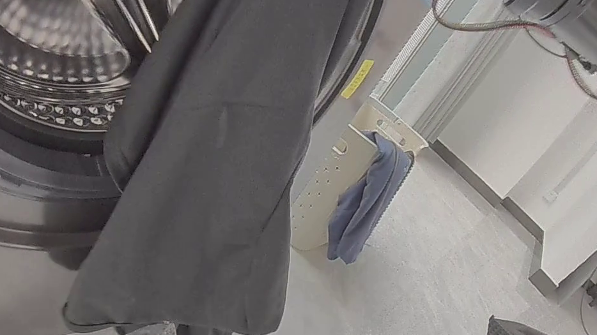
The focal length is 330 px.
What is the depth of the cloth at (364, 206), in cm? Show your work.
Physical span: about 28.5 cm
Endpoints: (341, 259), (393, 142)
Span in the image = sqrt((393 - 341)^2 + (259 - 142)^2) = 128 px
Depth = focal length * physical span / span in the image = 330 * 28.5 / 128 = 73.5 cm
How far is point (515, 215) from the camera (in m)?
2.295
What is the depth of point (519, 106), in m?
2.019
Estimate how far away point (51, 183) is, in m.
0.228
